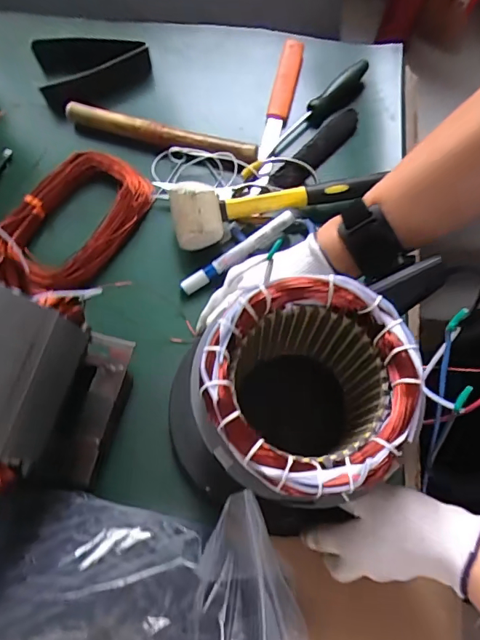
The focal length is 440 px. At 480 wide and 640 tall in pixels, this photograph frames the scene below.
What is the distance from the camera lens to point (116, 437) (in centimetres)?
44.0

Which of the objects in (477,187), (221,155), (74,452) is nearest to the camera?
(477,187)

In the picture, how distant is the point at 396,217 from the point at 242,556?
29.0cm

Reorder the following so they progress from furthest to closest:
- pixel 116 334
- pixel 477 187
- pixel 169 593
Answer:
pixel 116 334 > pixel 169 593 > pixel 477 187

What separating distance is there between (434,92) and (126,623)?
1.00 meters

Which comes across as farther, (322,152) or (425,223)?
(322,152)

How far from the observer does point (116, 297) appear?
45.4 cm

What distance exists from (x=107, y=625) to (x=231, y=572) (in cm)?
9.5

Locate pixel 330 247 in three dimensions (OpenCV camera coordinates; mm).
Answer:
(71, -57, 349)

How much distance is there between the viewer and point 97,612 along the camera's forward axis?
0.32 metres

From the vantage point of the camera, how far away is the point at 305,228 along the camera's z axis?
1.659 ft

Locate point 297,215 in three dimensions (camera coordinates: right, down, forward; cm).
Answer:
(6.5, -11.7, 50.0)

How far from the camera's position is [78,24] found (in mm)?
615

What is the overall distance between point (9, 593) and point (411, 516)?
0.928 ft

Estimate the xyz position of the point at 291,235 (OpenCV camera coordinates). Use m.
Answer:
(0.058, -0.096, 0.504)

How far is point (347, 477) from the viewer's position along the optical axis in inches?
10.09

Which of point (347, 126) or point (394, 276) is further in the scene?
point (347, 126)

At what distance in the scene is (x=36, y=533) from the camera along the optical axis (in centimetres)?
34.7

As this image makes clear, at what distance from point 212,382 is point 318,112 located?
16.93 inches

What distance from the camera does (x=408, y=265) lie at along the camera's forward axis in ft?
1.14

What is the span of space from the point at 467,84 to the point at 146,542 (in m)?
0.99

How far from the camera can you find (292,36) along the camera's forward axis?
602mm

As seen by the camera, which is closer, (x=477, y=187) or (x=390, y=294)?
(x=477, y=187)
